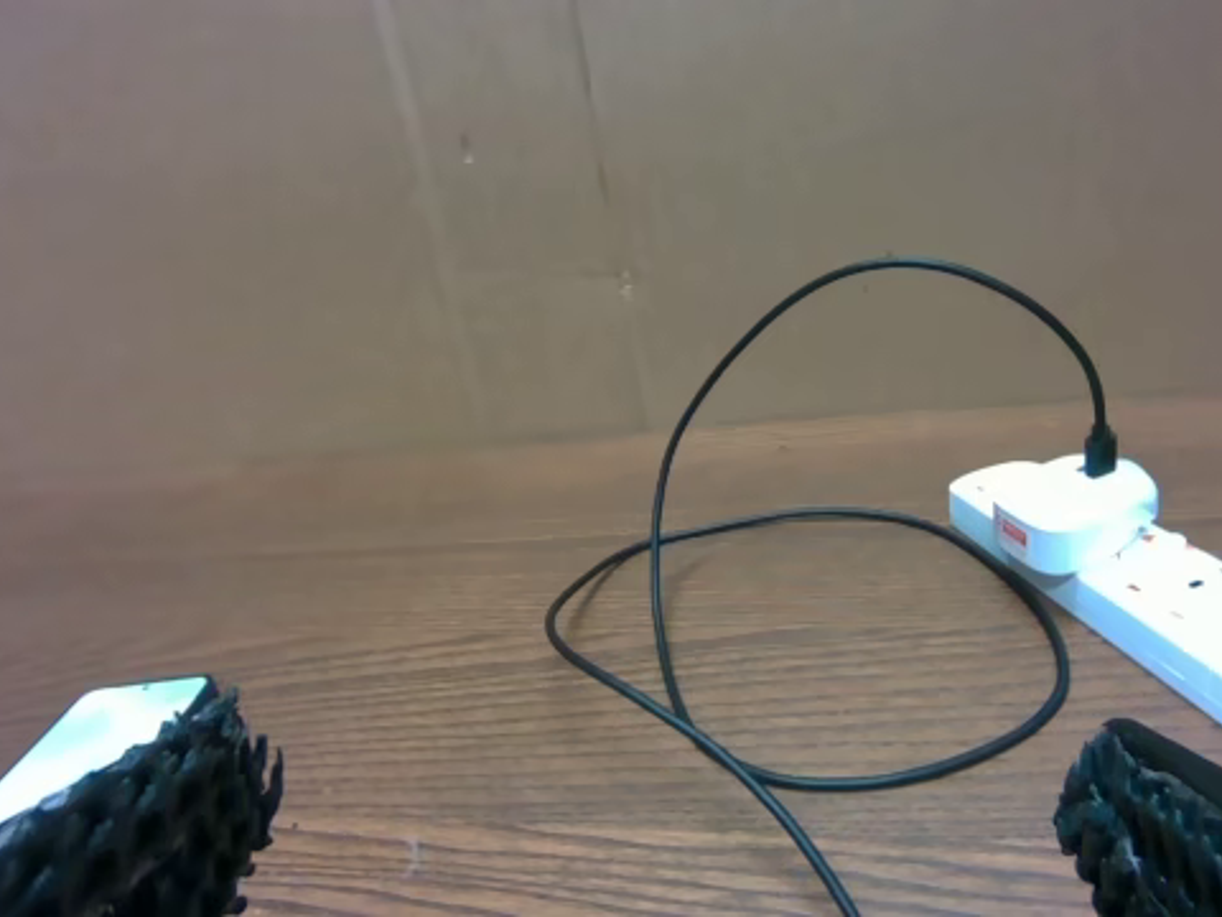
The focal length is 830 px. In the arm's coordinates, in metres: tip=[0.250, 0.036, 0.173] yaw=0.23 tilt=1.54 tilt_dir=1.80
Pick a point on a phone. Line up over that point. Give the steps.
Phone: pixel (115, 717)
Going straight down, the gripper lands: below the image
Offset right in the image ~ -0.319 m
Offset up in the image ~ 0.241 m
Image right, in the arm's axes = (cos(yaw), sin(yaw)) = (cos(0.23), sin(0.23)) = (0.974, 0.228)
Image up, in the arm's axes = (-sin(yaw), cos(yaw)) = (-0.228, 0.974)
Move = offset right * image right + offset up * image up = -0.319 * (0.974, 0.228) + 0.241 * (-0.228, 0.974) = (-0.366, 0.162) m
Goal = tip + move = (0.250, 0.036) + (-0.366, 0.162) = (-0.116, 0.198) m
Distance to move = sqrt((-0.366)**2 + 0.162**2) = 0.400 m
Lined up before the move (within 0.02 m)? 0.400 >= 0.02, so no
